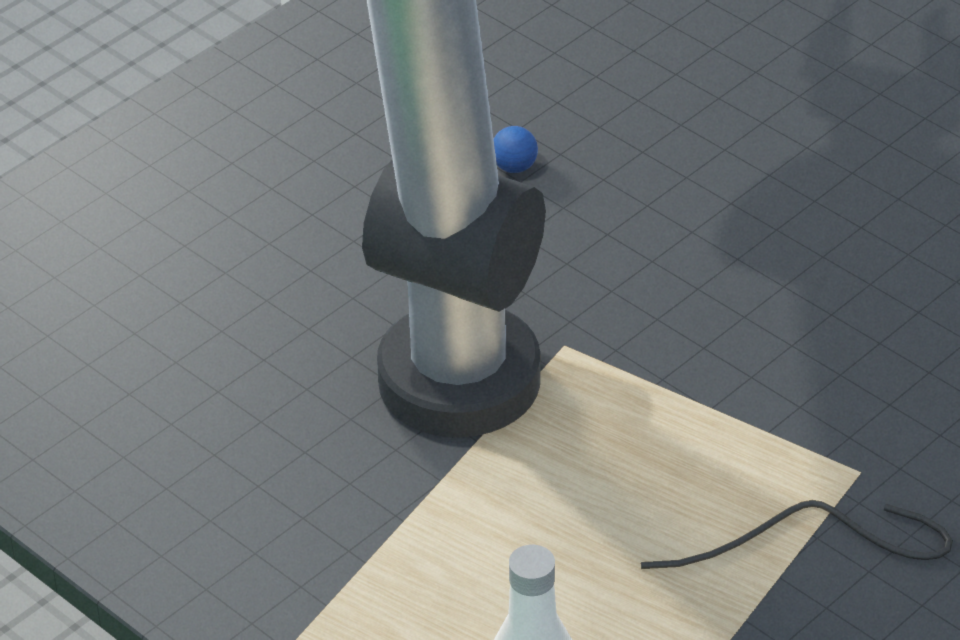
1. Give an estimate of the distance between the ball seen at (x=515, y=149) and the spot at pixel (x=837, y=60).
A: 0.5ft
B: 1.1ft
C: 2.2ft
B
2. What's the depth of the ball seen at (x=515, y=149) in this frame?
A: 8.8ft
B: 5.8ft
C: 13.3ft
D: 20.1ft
A
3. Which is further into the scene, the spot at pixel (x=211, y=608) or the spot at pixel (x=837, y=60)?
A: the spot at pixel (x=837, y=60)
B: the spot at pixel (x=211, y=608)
A
